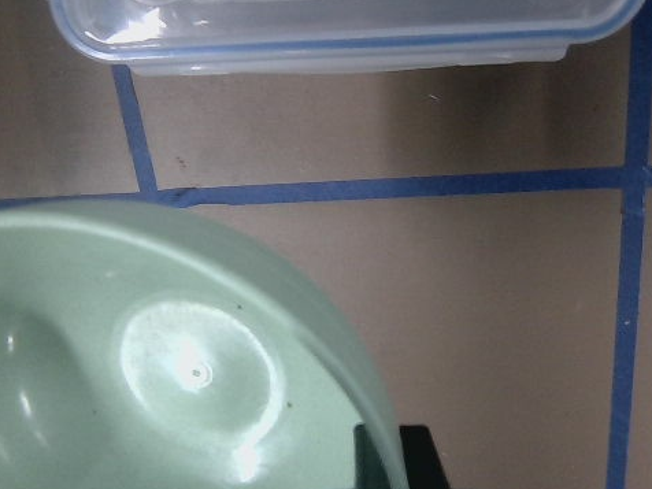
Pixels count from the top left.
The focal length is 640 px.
**Question:** Camera distance of the spot at (159, 52)? Measure in centimeters. No need to be exact.
**Answer:** 23

**Question:** Camera distance of the spot at (129, 123)? Measure in centimeters. No need to be exact.
**Answer:** 32

**Question:** Camera distance of the spot at (191, 193)? Measure in centimeters. No need to be exact.
**Answer:** 33

**Question:** Camera distance of the spot at (603, 311)? Measure in centimeters. No need to be exact.
**Answer:** 31

**Question:** Camera distance of the spot at (508, 371)? Measure in centimeters. No need to be exact.
**Answer:** 33

**Question:** Camera distance of the spot at (406, 114)? Measure in centimeters. No need to be exact.
**Answer:** 30

**Question:** What distance separates the spot at (73, 182) from the camera? Measure in centimeters. No need to be exact.
**Answer:** 34

**Question:** How much is the distance from the spot at (508, 371) to the spot at (191, 193)? Measure in centimeters. No need to be exact.
**Answer:** 19

